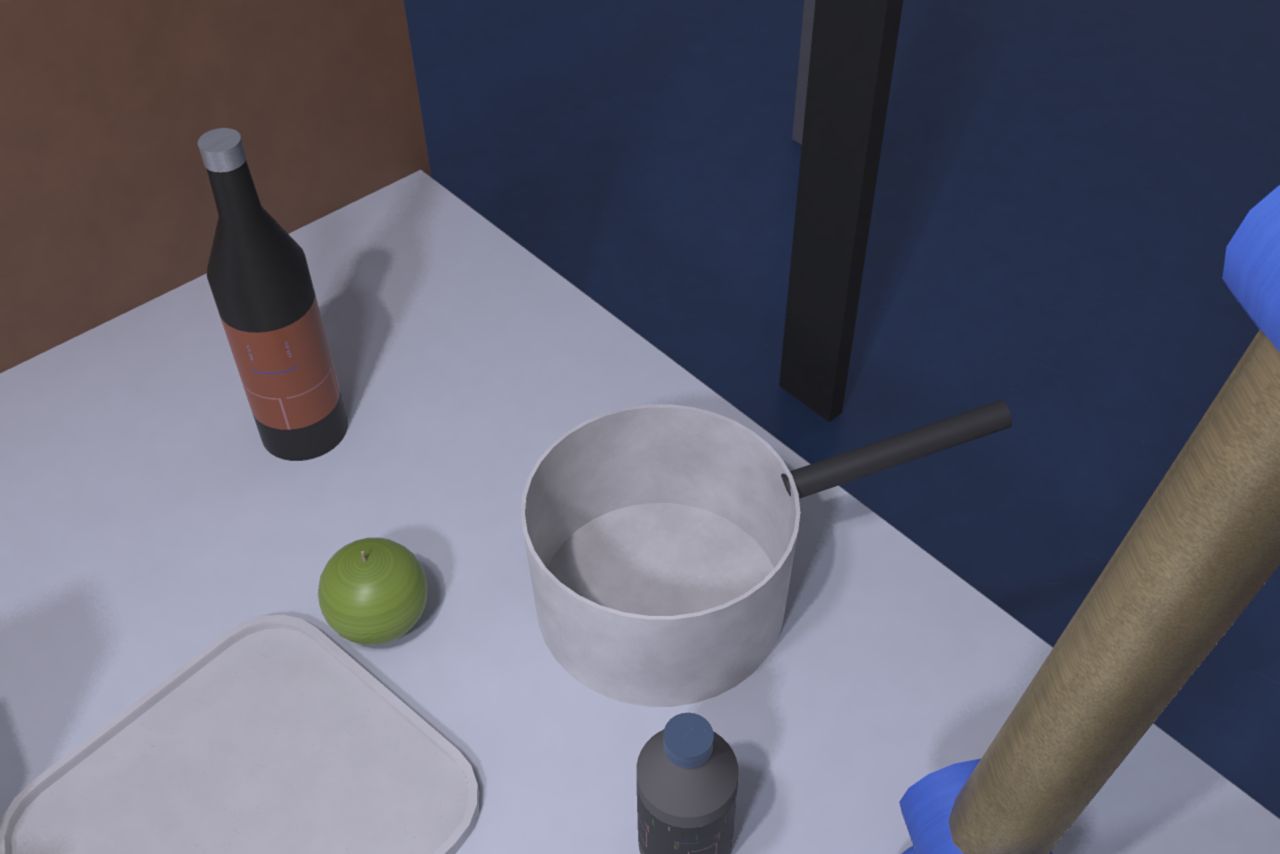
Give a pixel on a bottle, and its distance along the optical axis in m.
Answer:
(270, 313), 0.986 m

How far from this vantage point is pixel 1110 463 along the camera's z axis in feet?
7.421

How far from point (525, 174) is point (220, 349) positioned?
1746 millimetres

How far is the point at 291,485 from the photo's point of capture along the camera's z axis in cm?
108.7

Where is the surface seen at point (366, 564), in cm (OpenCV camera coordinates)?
(-20.0, 10.0, 93.5)

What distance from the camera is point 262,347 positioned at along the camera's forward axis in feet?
3.307

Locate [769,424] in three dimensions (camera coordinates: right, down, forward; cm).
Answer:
(23.6, -0.5, 233.7)

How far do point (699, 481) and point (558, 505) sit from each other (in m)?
0.118

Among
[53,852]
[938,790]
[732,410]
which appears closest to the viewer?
[938,790]

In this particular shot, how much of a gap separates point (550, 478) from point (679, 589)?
13.6 cm

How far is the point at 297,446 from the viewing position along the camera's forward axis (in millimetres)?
1093

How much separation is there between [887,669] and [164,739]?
1.735 feet

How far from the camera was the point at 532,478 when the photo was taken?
93.8 cm

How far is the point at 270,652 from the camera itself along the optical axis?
0.969 m

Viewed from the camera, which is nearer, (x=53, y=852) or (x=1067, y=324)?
(x=53, y=852)

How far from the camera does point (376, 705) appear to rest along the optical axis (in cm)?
93.6

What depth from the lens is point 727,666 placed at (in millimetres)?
918
